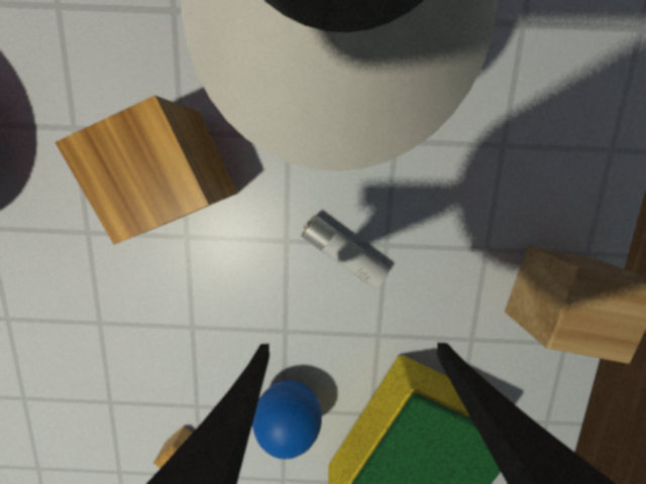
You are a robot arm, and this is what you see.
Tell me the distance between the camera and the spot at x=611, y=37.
It's about 6.3 inches away.
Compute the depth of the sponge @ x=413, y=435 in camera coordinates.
Depth: 6.6 inches.
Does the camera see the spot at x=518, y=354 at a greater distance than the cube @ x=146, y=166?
yes
